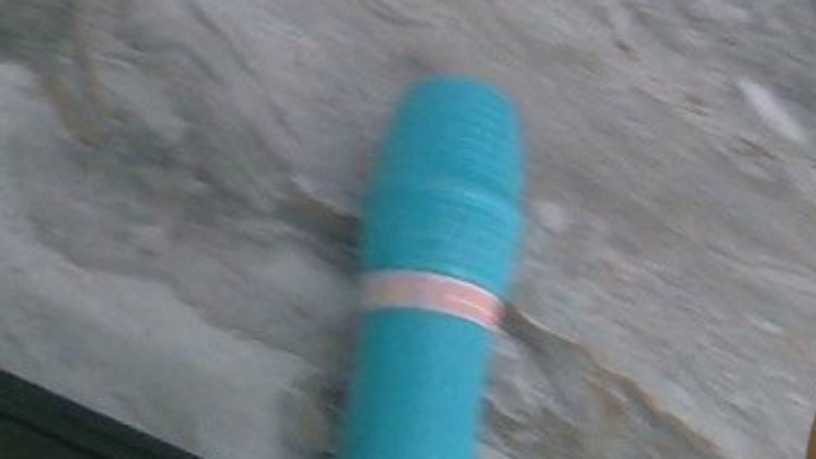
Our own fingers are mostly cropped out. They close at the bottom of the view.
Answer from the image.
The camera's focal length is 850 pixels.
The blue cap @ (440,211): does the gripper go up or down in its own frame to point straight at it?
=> Down
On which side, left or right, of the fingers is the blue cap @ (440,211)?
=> Right
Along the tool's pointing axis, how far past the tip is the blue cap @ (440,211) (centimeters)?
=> 12.1 centimeters
